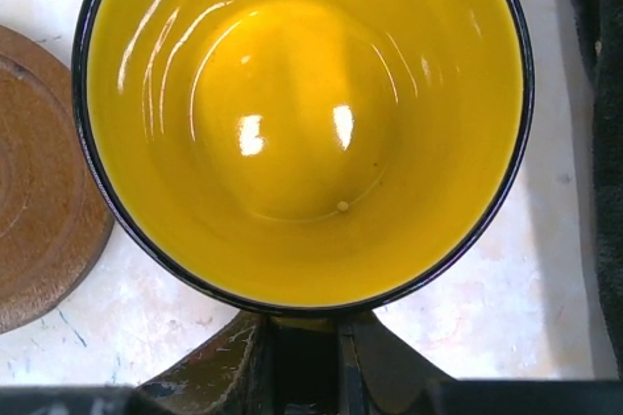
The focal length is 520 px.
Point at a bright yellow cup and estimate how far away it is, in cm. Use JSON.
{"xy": [302, 73], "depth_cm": 13.5}
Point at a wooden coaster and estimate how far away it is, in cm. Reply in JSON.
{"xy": [5, 218], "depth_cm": 17.3}
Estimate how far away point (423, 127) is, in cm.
12.9
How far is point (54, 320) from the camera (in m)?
0.182
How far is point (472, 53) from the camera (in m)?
0.113
